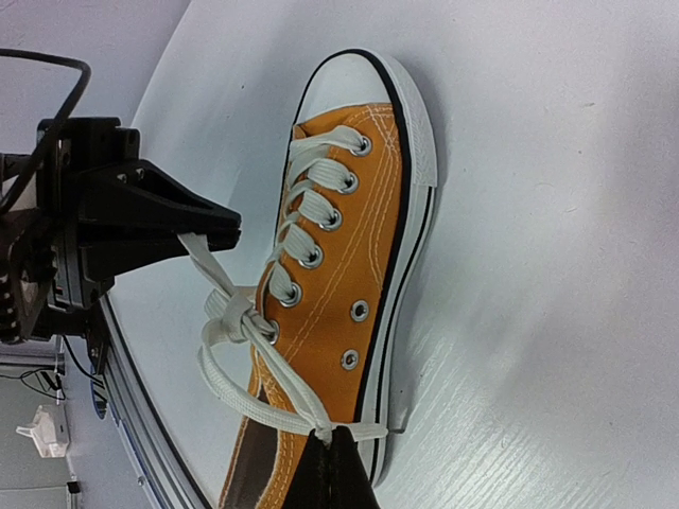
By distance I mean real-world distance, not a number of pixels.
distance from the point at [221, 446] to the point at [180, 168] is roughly 27.6 cm
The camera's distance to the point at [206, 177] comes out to 31.8 cm.
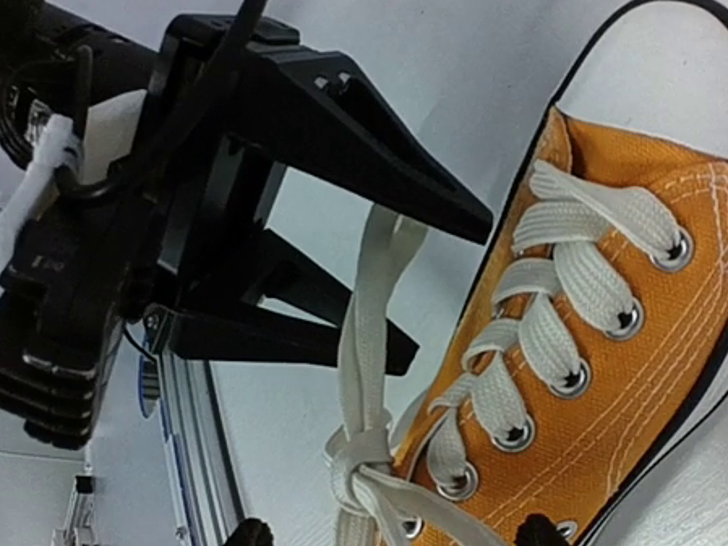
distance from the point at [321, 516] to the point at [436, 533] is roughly 16.6 cm
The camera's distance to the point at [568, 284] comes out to 11.1 cm.
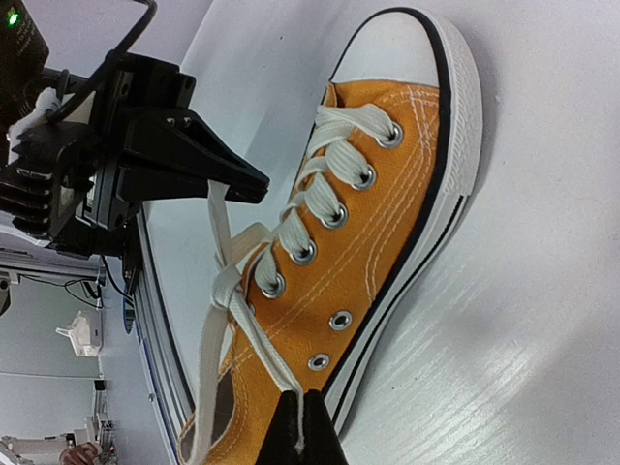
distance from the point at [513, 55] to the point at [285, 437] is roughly 16.7 cm
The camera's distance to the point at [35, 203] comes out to 8.4 cm.
